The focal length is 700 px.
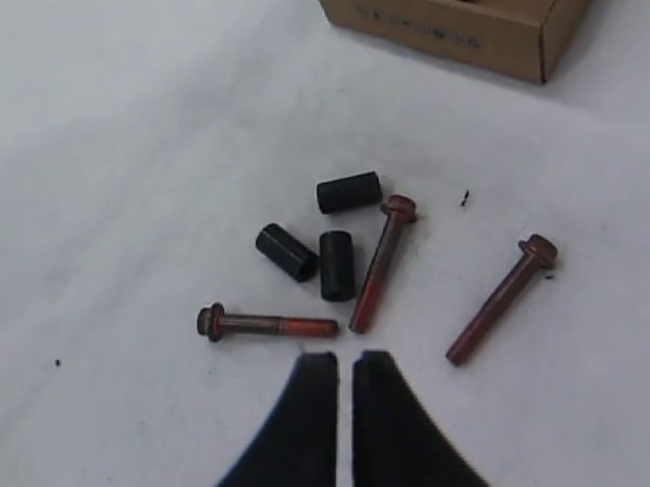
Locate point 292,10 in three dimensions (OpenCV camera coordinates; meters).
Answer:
(-0.022, -0.156, 0.456)

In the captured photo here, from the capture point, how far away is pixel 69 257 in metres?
0.430

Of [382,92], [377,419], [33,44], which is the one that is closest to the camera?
[377,419]

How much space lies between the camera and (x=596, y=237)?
34.1cm

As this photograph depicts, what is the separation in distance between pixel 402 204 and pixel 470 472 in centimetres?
29.0

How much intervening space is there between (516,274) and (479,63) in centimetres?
13.3

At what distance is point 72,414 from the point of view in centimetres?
38.9

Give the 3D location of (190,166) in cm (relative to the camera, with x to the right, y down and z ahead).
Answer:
(-8.3, -4.8, 43.0)

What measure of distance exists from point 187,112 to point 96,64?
9.3cm

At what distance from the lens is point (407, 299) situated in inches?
14.06

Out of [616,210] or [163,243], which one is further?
[163,243]

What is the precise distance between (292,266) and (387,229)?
54mm

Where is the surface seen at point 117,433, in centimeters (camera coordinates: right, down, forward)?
(-10.8, 9.8, 37.6)

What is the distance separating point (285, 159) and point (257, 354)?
11.7cm

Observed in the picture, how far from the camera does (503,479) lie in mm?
313

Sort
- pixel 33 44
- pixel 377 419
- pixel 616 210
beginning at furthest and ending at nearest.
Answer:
pixel 33 44
pixel 616 210
pixel 377 419

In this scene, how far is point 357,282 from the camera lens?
1.211ft

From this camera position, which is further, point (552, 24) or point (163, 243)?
point (163, 243)

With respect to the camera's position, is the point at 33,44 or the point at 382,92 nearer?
the point at 382,92

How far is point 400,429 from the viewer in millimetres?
86

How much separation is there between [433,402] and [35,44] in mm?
391

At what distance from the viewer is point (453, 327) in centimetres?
34.5

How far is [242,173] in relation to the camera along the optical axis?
41.7 cm
